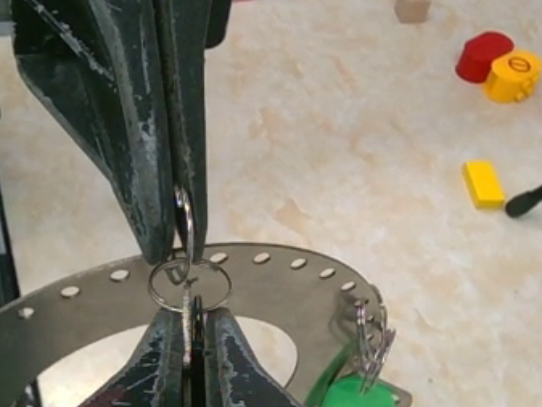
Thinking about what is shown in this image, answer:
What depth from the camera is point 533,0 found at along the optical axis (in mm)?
907

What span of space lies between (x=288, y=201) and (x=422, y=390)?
0.667 feet

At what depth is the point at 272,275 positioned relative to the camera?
17.8 centimetres

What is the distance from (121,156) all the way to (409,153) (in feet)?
1.892

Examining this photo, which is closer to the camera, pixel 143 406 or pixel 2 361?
pixel 143 406

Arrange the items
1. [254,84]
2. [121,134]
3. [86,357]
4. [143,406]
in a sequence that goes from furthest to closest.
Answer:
1. [254,84]
2. [86,357]
3. [121,134]
4. [143,406]

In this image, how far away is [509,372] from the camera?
0.552 meters

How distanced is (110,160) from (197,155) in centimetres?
2.7

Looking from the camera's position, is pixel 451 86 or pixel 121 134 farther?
pixel 451 86

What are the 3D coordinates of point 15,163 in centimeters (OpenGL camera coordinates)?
(-23.7, 3.7, -62.9)

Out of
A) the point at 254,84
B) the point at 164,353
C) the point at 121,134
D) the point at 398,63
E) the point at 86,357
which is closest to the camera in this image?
the point at 164,353

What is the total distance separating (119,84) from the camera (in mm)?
137

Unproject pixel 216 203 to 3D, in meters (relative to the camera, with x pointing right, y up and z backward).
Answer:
(-0.050, 0.000, -0.628)

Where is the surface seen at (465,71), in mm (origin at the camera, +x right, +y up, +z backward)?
(211, 144, -784)

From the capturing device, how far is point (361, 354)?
20.1 cm

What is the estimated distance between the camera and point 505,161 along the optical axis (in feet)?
2.328

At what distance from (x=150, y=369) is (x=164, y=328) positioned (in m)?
0.021

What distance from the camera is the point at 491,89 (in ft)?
2.518

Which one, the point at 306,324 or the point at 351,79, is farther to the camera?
the point at 351,79

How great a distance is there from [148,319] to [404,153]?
559mm

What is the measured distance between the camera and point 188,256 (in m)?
0.150

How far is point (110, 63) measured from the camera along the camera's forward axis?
5.93 inches

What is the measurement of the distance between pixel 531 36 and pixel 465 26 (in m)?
0.079
